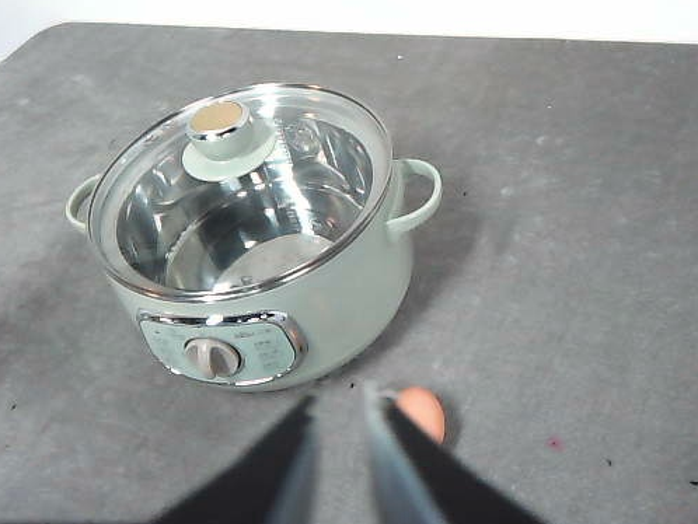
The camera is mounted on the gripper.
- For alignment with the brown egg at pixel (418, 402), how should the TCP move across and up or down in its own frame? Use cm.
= 4.7 right; 16.8 down
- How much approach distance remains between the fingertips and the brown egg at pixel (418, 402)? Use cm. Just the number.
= 27.2
